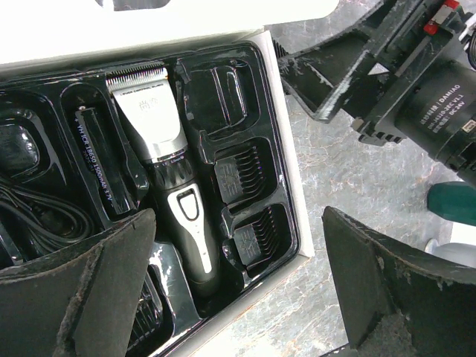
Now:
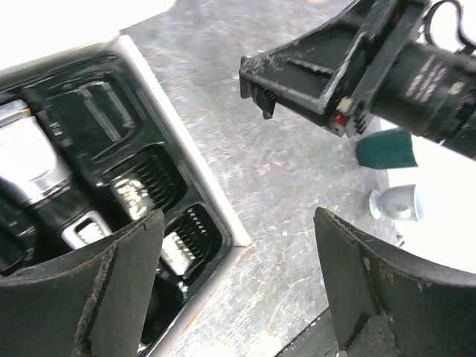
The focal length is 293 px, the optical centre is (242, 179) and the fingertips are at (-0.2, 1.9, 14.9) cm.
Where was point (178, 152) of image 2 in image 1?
[279, 151]
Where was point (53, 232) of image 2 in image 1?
[159, 193]
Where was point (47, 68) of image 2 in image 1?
[198, 46]
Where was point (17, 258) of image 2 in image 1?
[130, 207]
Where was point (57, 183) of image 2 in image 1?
[176, 150]
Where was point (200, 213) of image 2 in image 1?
[276, 212]
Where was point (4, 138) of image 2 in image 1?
[147, 98]
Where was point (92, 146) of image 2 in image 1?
[210, 125]
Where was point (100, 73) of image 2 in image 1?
[235, 60]
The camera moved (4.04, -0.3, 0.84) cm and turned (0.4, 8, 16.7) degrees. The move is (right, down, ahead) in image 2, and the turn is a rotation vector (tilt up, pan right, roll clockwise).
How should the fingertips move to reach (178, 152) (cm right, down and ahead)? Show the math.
Same point in image 1: (279, 151)
Lens distortion: small
With the camera's turn undone = (279, 151) rotated by (-0.4, -8, -16.7) degrees = (229, 150)
Disparity in x = 229 - 178 = 51 px
Pixels from centre = 229 - 242 = -13 px
Depth = (focal length * move right - pixels from centre * move ahead) / disparity = (293 * 4.04 - (-13) * 0.84) / 51 = (1183.72 - (-10.92)) / 51 = 1194.64 / 51 = 23.4 cm
Right of the camera = (x - centre x) * depth / focal length = (178 - 242) * 23.4 / 293 = -5.1 cm
Down from the camera = (y - centre y) * depth / focal length = (152 - 179) * 23.4 / 293 = -2.2 cm
From the fingertips = (right, down, depth) - fingertips = (-5.1, -2.2, 23.4) - (-0.2, 1.9, 14.9) = (-4.9, -4.1, 8.5) cm
Would the fingertips close on that exact spot? no
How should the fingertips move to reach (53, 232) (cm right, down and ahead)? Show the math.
Same point in image 1: (159, 193)
Lens distortion: small
With the camera's turn undone = (159, 193) rotated by (-0.4, -8, -16.7) degrees = (122, 226)
Disparity in x = 122 - 53 = 69 px
Pixels from centre = 122 - 242 = -120 px
Depth = (focal length * move right - pixels from centre * move ahead) / disparity = (293 * 4.04 - (-120) * 0.84) / 69 = (1183.72 - (-100.8)) / 69 = 1284.52 / 69 = 18.6 cm
Right of the camera = (x - centre x) * depth / focal length = (53 - 242) * 18.6 / 293 = -12.0 cm
Down from the camera = (y - centre y) * depth / focal length = (232 - 179) * 18.6 / 293 = 3.4 cm
From the fingertips = (right, down, depth) - fingertips = (-12.0, 3.4, 18.6) - (-0.2, 1.9, 14.9) = (-11.8, 1.5, 3.7) cm
Would the fingertips close on that exact spot? no
